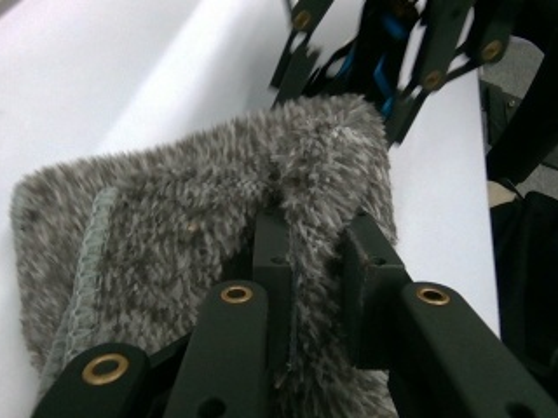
Is the surface at <354, 305> in front of the surface at <393, 168>, as seen from the camera? Write 1 for yes and 0 for no. 1
What's the depth to the surface at <297, 169> (m)? Depth: 0.095 m.
Estimate the true distance between the surface at <349, 284> and the surface at <447, 152>. Measure in m. Just about 0.177 m.
Need depth of the surface at <515, 307> from the camera. Measure in m. Roughly 0.263 m.
Between the surface at <349, 284> and the surface at <447, 152>, what's closest to the camera? the surface at <349, 284>
Let me know the depth of the surface at <262, 263>. Measure in m. Looks like 0.077 m.
Estimate the true distance between the surface at <262, 263> and the surface at <515, 307>. Measure in m. The distance is about 0.257 m.
